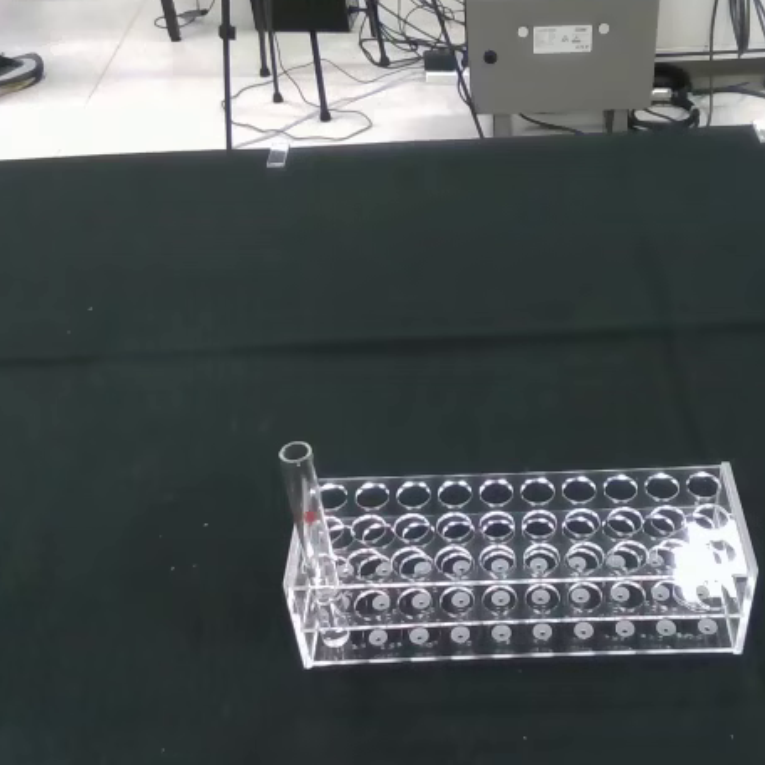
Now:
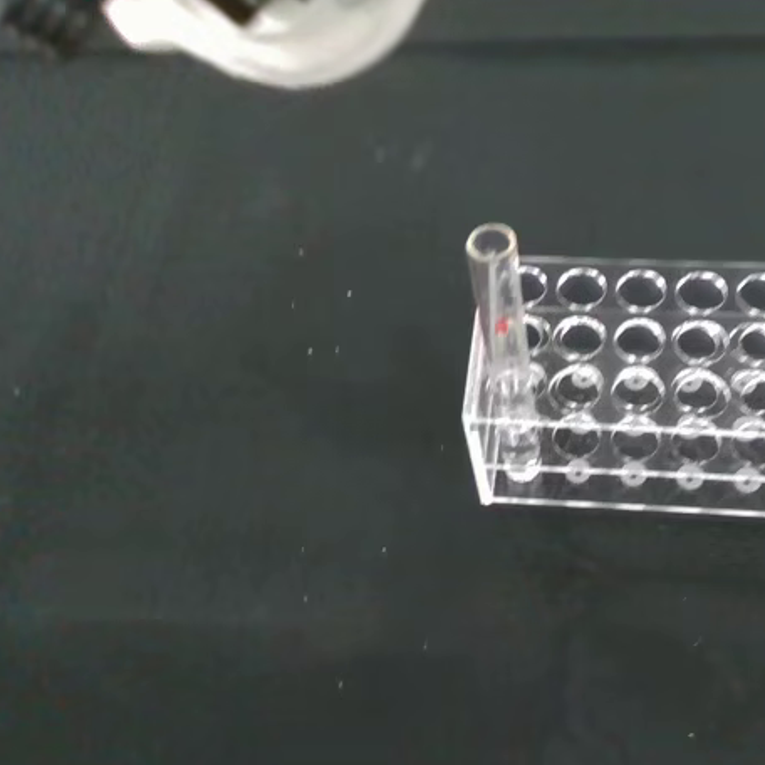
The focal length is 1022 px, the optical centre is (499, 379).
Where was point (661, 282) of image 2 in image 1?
[428, 489]
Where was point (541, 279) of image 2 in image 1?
[344, 492]
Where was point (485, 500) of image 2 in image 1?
[307, 664]
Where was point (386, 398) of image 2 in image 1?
[231, 600]
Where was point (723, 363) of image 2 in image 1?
[473, 542]
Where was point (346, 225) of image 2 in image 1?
[203, 478]
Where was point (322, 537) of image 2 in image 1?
[178, 706]
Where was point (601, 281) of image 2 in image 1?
[386, 491]
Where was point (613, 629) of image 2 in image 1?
[403, 749]
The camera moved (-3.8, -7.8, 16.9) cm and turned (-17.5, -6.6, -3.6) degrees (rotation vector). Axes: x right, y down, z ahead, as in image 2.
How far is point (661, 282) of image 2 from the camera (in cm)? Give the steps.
Same point in image 1: (428, 489)
Lens distortion: small
With the camera's turn undone = (428, 489) rotated by (17.5, 6.6, 3.6) degrees = (550, 173)
Disparity in x = 550 - 661 = -111 px
Pixels from centre = 550 - 499 = 51 px
Depth = (focal length * move right - pixels from centre * move ahead) / disparity = (1022 * (-3.8) - 51 * 16.9) / (-111) = (-3883.6 - 861.9) / (-111) = -4745.5 / (-111) = 42.8 cm
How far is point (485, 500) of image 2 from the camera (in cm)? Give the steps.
Same point in image 1: (307, 664)
Lens distortion: small
With the camera's turn undone = (307, 664) rotated by (17.5, 6.6, 3.6) degrees = (425, 335)
Disparity in y = 335 - 500 = -165 px
Pixels from centre = 335 - 379 = -44 px
Depth = (focal length * move down - pixels from centre * move ahead) / disparity = (1022 * (-7.8) - (-44) * 16.9) / (-165) = (-7971.6 - (-743.6)) / (-165) = -7228 / (-165) = 43.8 cm
